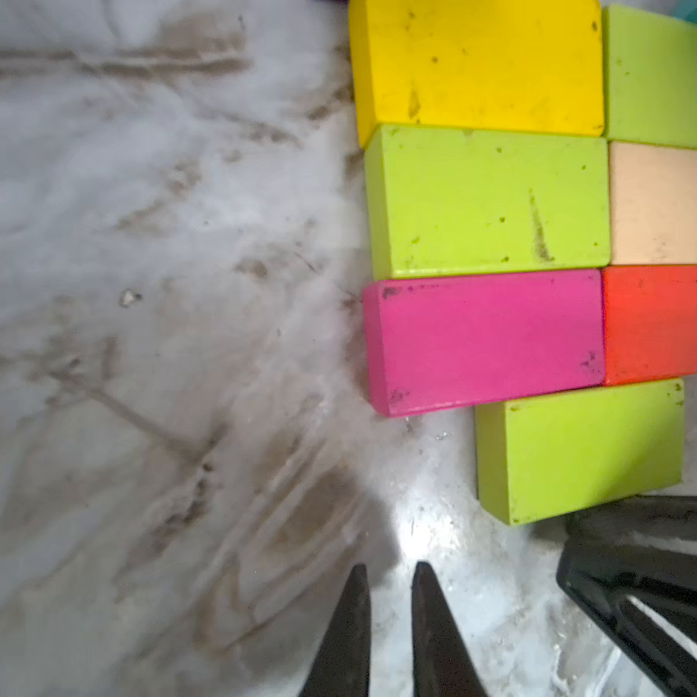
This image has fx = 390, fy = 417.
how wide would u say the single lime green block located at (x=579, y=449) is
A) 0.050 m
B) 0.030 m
B)
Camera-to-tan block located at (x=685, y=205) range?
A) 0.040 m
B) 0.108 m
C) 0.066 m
B)
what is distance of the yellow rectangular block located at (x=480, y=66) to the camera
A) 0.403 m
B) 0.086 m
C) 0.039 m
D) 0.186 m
B)
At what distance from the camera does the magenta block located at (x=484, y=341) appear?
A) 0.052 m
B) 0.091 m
B)
